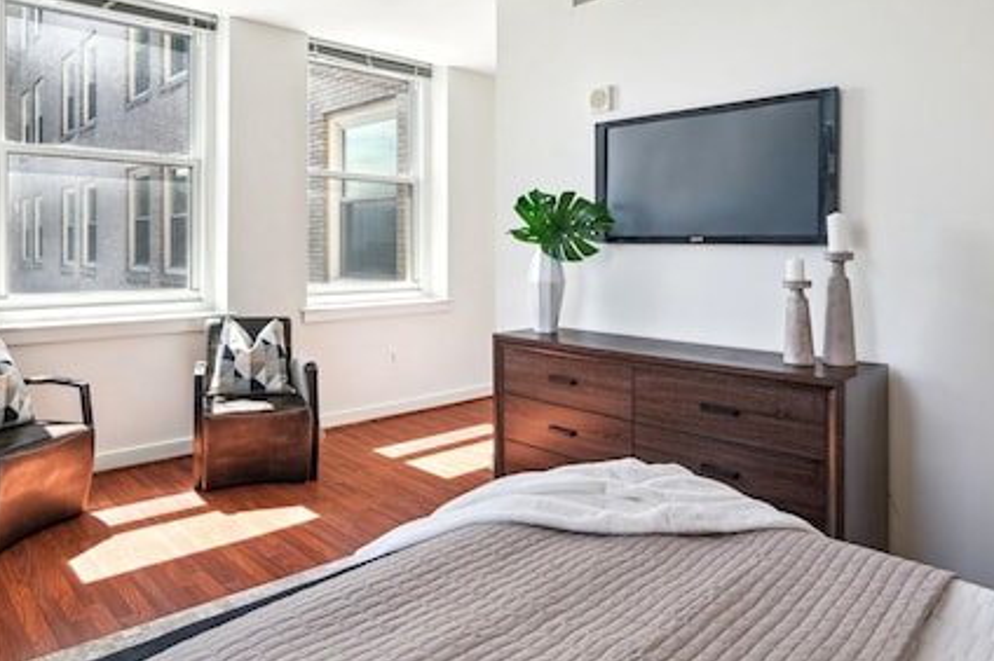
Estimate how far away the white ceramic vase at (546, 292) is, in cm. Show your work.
Edges: (548, 254), (548, 335)
True size ~ 38.6 cm
Size in the image = 335 - 254 = 81 px
Focal length ~ 690 px
Distance = focal length * true size / size in the image = 690 * 38.6 / 81 = 328.8 cm
